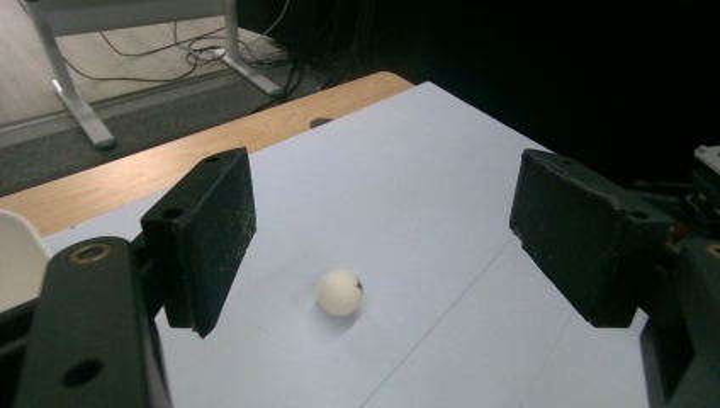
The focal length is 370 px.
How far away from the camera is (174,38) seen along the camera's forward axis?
2126 millimetres

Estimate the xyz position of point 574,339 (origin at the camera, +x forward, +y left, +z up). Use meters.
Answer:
(0.356, -0.212, -0.133)

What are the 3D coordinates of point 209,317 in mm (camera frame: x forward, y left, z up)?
(82, 33, -25)

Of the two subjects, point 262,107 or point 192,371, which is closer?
point 192,371

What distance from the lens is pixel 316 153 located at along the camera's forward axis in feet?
1.62

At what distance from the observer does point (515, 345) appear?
13.35 inches

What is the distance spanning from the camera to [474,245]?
424mm

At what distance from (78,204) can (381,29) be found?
1469 millimetres

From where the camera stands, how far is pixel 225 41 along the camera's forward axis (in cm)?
219.1

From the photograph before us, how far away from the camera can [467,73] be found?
1.39 meters

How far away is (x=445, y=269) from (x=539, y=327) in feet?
0.34

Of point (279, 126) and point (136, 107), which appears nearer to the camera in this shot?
point (279, 126)

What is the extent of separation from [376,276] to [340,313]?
0.217 ft

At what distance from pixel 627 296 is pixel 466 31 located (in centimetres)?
145.5

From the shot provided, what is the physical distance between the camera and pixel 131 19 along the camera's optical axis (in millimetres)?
1510

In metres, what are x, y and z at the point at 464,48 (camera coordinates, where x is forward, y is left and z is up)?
(1.364, -0.396, 0.577)

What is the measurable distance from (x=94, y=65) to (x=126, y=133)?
61.4 cm

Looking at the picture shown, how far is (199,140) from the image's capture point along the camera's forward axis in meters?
0.50

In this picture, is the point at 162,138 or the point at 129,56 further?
the point at 129,56

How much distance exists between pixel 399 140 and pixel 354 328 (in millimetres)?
316

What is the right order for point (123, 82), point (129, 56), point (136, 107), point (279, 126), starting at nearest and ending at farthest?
point (279, 126), point (136, 107), point (123, 82), point (129, 56)

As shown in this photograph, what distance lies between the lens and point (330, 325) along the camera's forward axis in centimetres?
32.0

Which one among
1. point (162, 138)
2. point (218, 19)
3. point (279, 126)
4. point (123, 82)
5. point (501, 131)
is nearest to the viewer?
point (279, 126)
